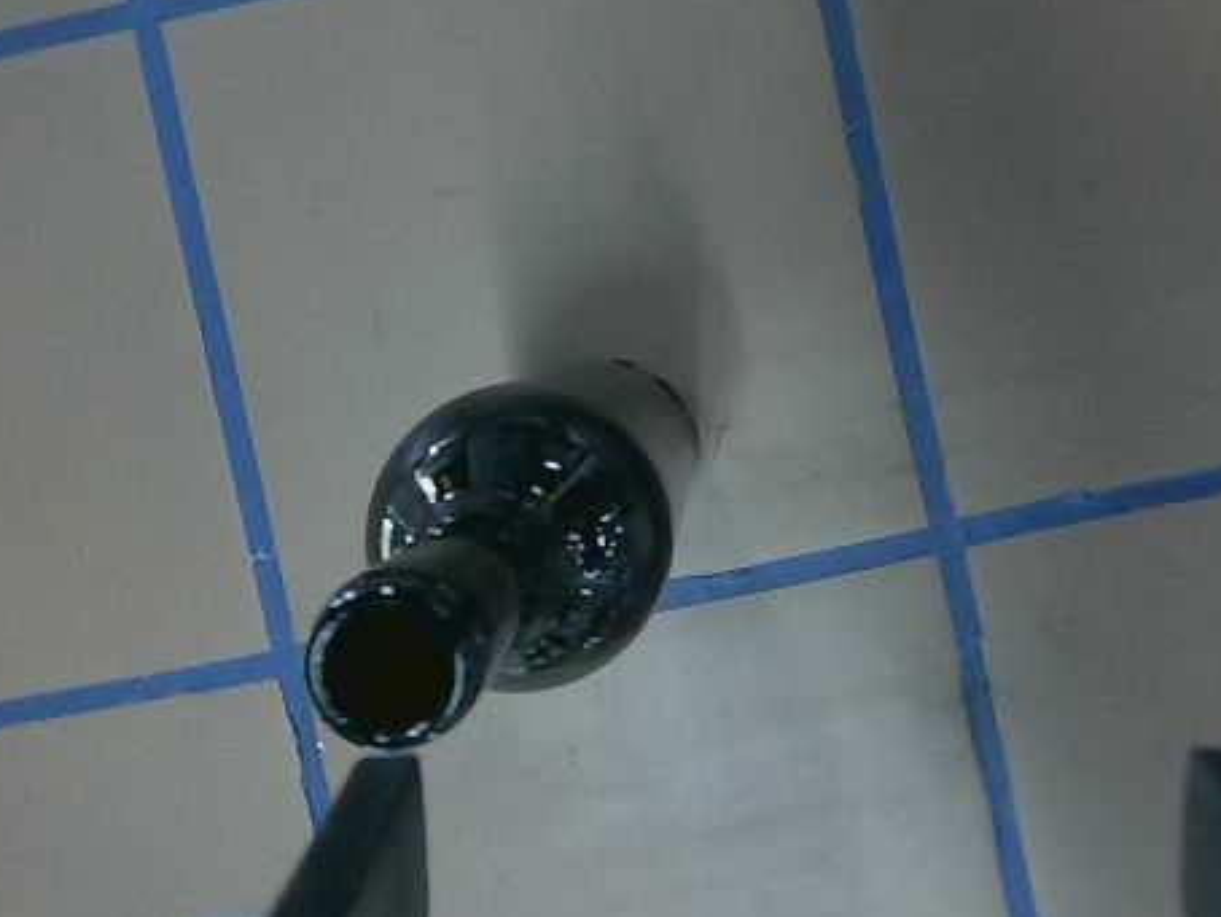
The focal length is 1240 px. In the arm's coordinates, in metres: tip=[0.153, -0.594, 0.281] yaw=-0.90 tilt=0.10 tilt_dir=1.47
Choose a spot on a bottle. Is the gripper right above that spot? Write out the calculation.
Bottle: pixel (520, 512)
Spot straight below the gripper: (790, 467)
Gap right in the picture ≈ -0.057 m
Gap up in the picture ≈ 0.016 m (measured in the arm's xy plane; from this camera angle, the point appears below the landing spot)
Picture right, in the arm's axes = (cos(yaw), sin(yaw)) = (cos(-0.90), sin(-0.90)) = (0.622, -0.783)
Picture up, in the arm's axes = (-sin(yaw), cos(yaw)) = (0.783, 0.622)
Move = gap right × picture right + gap up × picture up = -0.057 × (0.622, -0.783) + 0.016 × (0.783, 0.622) = (-0.023, 0.055) m
New position = tip + move = (0.153, -0.594) + (-0.023, 0.055) = (0.130, -0.539) m
Length of the move = √((-0.023)² + 0.055²) = 0.060 m
Lined up (within 0.02 m)? 0.060 ≥ 0.02, so no
